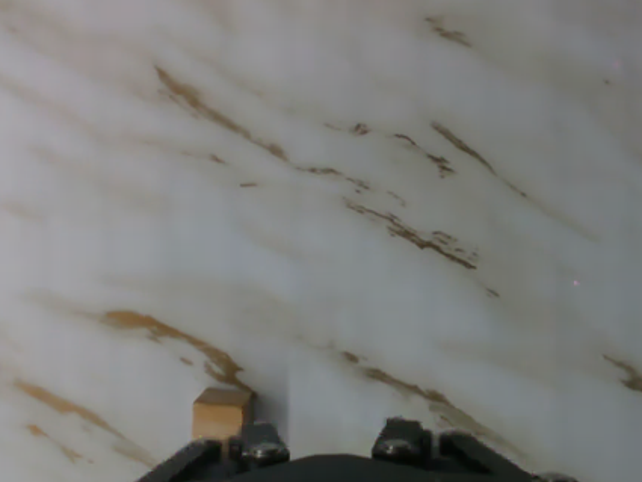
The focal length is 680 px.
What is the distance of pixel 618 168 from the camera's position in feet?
1.311

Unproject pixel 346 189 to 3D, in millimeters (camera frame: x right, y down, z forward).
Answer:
(16, -31, 416)

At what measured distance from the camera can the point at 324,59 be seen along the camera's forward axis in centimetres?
41.1

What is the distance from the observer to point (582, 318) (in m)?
0.408

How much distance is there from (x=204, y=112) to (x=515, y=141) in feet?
0.620

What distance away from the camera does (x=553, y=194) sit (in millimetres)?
404

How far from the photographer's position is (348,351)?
0.423 meters

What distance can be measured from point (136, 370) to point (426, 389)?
0.183 m

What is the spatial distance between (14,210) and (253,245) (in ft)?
0.498

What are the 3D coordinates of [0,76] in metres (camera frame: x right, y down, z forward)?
(-0.197, -0.102, 0.430)

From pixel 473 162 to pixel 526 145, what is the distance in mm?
32

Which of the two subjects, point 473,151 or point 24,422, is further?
point 24,422

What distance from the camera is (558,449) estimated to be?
41.6cm

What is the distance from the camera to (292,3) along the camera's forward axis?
410 mm

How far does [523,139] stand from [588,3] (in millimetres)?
86

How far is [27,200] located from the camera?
435 millimetres

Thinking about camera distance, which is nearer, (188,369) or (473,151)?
(473,151)

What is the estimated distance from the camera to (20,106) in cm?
43.0

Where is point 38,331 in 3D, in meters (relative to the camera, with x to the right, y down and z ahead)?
(-0.179, 0.057, 0.440)

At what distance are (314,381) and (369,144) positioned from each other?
15.1cm
